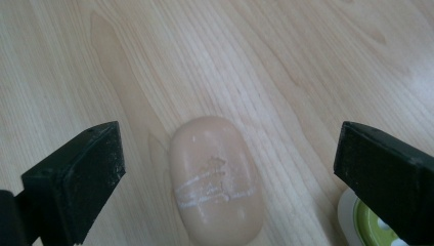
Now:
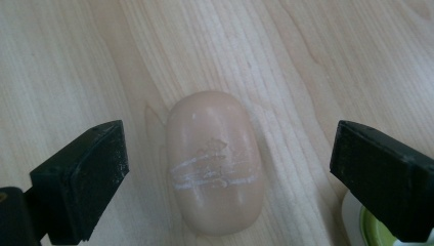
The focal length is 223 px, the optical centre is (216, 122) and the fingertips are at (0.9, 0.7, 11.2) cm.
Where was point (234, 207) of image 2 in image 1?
[238, 220]
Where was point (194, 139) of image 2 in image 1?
[196, 159]
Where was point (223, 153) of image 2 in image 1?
[223, 170]
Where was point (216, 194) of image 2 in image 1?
[220, 208]
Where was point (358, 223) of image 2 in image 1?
[353, 225]
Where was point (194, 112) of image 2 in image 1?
[194, 135]
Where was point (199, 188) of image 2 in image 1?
[203, 204]
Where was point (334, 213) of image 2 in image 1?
[331, 221]
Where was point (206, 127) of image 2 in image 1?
[205, 148]
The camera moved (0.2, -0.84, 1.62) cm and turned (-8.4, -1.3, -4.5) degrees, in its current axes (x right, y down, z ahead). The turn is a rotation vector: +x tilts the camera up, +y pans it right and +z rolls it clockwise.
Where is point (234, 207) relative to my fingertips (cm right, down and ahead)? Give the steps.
Same point in image 1: (238, 220)
Lens distortion: small
Without the rotation = (238, 220) rotated by (8.4, 1.3, 4.5) degrees = (236, 185)
Shift in y = 185 - 207 = -22 px
Pixels from centre = 185 - 122 = 63 px
Depth = (focal length * move down - pixels from centre * move ahead) / shift = (223 * (-0.84) - 63 * 1.62) / (-22) = (-187.32 - 102.06) / (-22) = -289.38 / (-22) = 13.2 cm
Right of the camera = (x - centre x) * depth / focal length = (234 - 216) * 13.2 / 223 = 1.1 cm
Down from the camera = (y - centre y) * depth / focal length = (207 - 122) * 13.2 / 223 = 5.0 cm
From the fingertips = (right, down, depth) - fingertips = (1.1, 5.0, 13.2) - (0.9, 0.7, 11.2) = (0.2, 4.3, 2.0) cm
Between the fingers? no
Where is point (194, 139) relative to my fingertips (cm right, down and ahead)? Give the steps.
Same point in image 1: (196, 159)
Lens distortion: small
Without the rotation = (196, 159) rotated by (8.4, 1.3, 4.5) degrees = (200, 125)
Shift in y = 125 - 139 = -14 px
Pixels from centre = 125 - 122 = 3 px
Depth = (focal length * move down - pixels from centre * move ahead) / shift = (223 * (-0.84) - 3 * 1.62) / (-14) = (-187.32 - 4.86) / (-14) = -192.18 / (-14) = 13.7 cm
Right of the camera = (x - centre x) * depth / focal length = (194 - 216) * 13.7 / 223 = -1.4 cm
Down from the camera = (y - centre y) * depth / focal length = (139 - 122) * 13.7 / 223 = 1.0 cm
From the fingertips = (right, down, depth) - fingertips = (-1.4, 1.0, 13.7) - (0.9, 0.7, 11.2) = (-2.3, 0.3, 2.5) cm
Between the fingers? no
